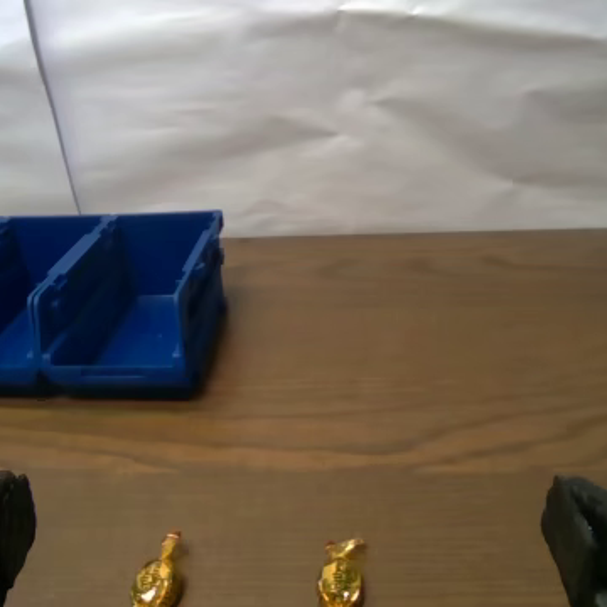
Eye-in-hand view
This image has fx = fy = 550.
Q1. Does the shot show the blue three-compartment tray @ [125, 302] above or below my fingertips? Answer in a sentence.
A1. The blue three-compartment tray @ [125, 302] appears above the fingertips in the shot.

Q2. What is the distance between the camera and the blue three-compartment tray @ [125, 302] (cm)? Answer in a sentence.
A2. Its depth is about 47.7cm.

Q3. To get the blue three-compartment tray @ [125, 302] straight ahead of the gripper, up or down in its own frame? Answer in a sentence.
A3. You'd move down.

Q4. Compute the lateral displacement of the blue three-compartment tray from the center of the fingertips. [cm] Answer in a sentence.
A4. I'd say 15.2cm left.

